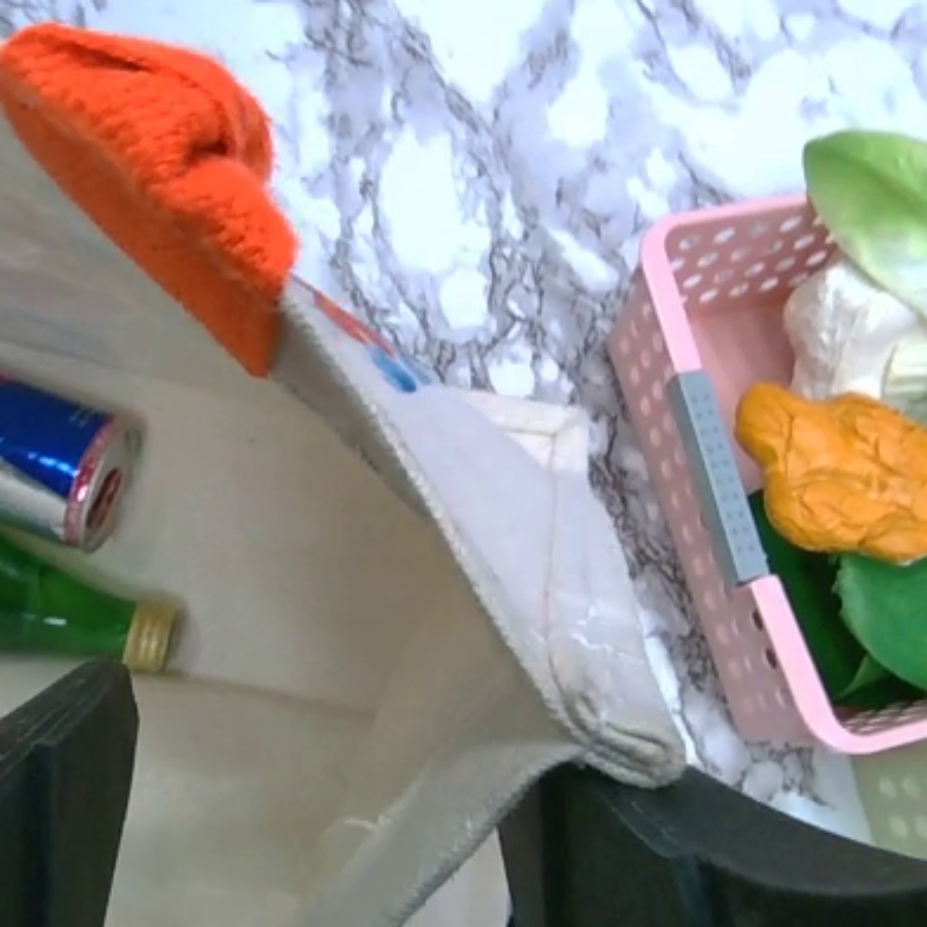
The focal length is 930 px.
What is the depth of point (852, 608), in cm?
33.7
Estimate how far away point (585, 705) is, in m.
0.094
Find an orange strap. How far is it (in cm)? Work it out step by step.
Pixel: (152, 154)
Opposite edges: (107, 235), (249, 93)
Size in the image = √((249 − 107)² + (235 − 93)²) = 201 px
True size ≈ 2.2 cm
Distance from the camera = focal length × true size / size in the image = 930 × 2.2 / 201 = 10.2 cm
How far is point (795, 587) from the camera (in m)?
0.356
